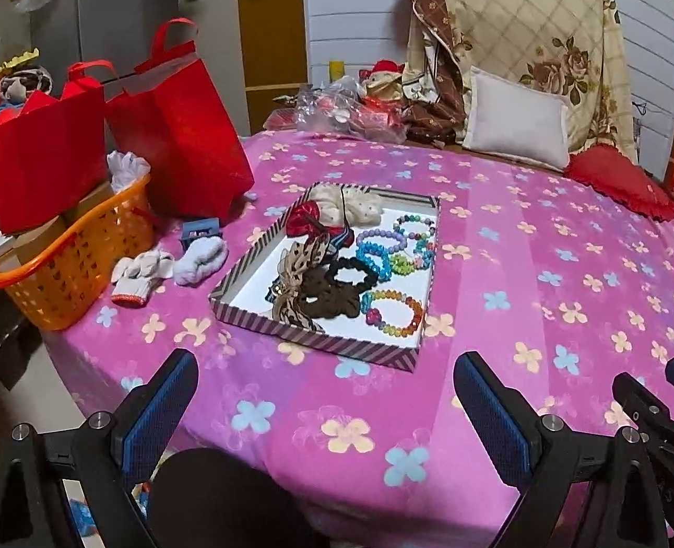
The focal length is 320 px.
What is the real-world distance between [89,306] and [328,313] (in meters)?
0.34

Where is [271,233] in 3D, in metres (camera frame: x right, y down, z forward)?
(-0.092, -0.057, 0.445)

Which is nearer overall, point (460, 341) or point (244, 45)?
point (460, 341)

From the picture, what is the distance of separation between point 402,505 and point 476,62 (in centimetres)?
135.2

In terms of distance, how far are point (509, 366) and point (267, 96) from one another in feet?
4.99

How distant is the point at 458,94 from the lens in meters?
0.99

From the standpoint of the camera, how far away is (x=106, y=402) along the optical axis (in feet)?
1.16

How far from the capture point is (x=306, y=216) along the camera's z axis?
0.48 metres

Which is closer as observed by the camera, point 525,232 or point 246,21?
point 525,232

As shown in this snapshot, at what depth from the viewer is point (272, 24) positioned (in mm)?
1120

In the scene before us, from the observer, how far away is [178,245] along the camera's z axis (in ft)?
1.56

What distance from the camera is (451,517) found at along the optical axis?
0.18 meters

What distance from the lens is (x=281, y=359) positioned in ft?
1.02

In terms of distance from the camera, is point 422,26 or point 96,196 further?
point 422,26

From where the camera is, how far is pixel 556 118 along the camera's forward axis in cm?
89.7

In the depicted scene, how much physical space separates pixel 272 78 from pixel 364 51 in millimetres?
456

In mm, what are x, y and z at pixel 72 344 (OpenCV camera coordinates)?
(-348, 96, 312)

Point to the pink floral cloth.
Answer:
(513, 252)
